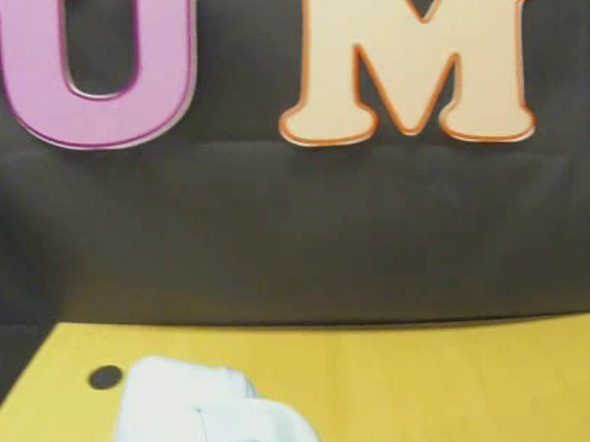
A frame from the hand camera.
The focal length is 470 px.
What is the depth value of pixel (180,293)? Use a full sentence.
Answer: Pixel (180,293) sits 640 millimeters from the camera.
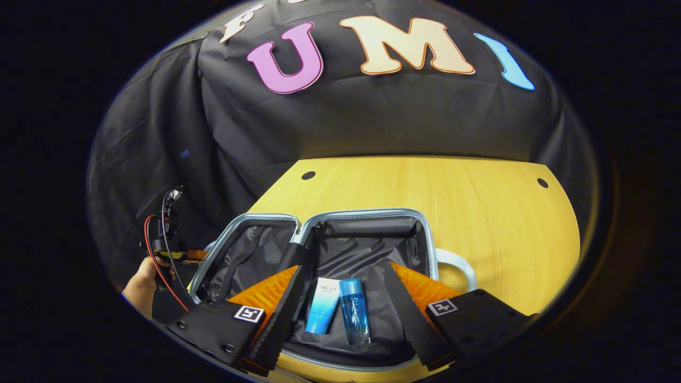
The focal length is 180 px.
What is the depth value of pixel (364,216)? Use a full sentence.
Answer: Pixel (364,216) sits 309 millimeters from the camera.
